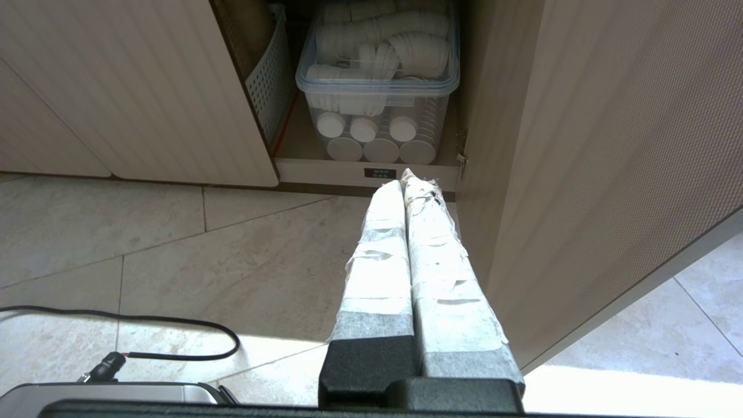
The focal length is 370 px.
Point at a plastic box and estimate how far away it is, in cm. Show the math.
Position in the image: (378, 70)
Edges: (296, 82), (458, 82)
Size in the image = 458 − 296 = 162 px
Physical size ≈ 29.9 cm
Distance from the camera = focal length × physical size / size in the image = 370 × 29.9 / 162 = 68.3 cm
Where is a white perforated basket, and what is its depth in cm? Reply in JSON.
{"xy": [269, 83], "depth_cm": 83.8}
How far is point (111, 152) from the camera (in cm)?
84.3
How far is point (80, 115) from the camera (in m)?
0.749
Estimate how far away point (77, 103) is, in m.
0.721
